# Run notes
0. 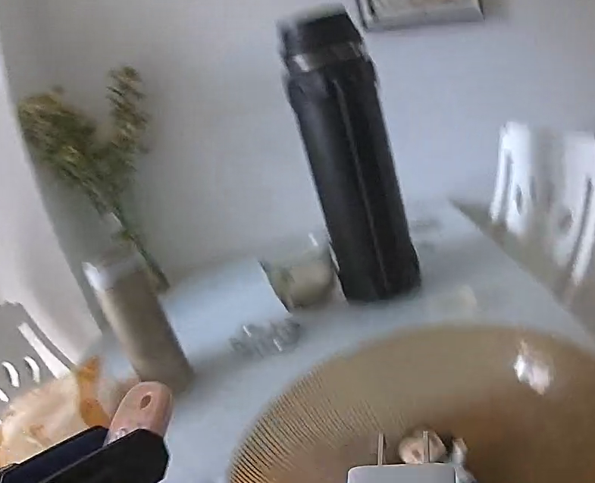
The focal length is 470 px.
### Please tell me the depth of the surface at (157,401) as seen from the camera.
The depth is 176 millimetres.

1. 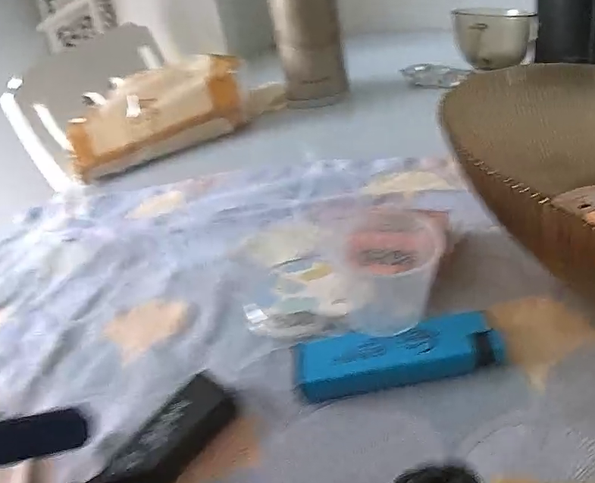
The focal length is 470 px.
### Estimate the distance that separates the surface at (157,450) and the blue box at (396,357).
It comes to 97 millimetres.

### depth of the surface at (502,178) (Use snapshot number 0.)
It's 891 millimetres away.

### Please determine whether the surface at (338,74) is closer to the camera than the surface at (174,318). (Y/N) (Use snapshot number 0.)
Y

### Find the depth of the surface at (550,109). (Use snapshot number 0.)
The camera is 962 millimetres from the surface at (550,109).

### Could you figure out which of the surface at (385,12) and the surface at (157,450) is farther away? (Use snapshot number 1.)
The surface at (385,12) is the more distant one.

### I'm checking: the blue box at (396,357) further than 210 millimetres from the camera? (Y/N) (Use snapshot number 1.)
N

